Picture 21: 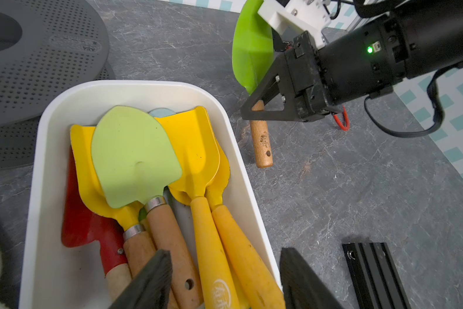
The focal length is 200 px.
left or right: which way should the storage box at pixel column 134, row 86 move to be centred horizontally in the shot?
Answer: right
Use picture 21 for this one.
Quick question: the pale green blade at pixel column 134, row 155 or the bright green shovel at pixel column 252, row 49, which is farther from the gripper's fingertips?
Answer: the bright green shovel
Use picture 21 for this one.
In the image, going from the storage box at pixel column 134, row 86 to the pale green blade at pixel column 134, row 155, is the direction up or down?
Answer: down
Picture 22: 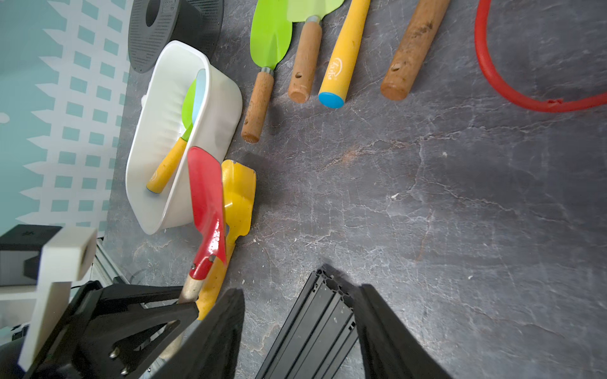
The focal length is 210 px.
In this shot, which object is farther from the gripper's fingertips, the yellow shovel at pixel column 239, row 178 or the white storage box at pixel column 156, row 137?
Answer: the white storage box
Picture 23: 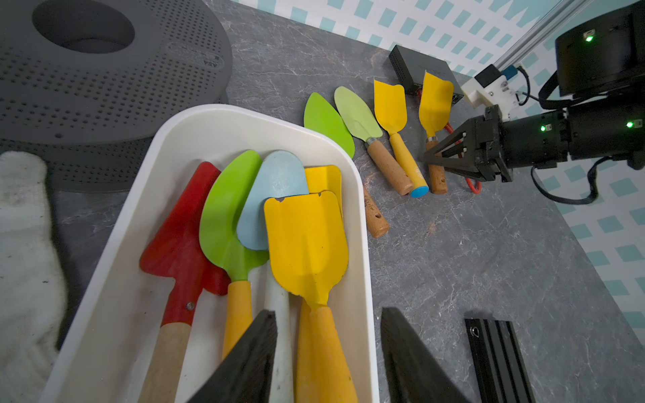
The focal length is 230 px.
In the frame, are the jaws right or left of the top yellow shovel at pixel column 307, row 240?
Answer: right
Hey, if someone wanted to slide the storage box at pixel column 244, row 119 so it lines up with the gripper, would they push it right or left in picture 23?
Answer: right
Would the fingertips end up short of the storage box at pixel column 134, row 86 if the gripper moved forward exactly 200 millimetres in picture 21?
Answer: no
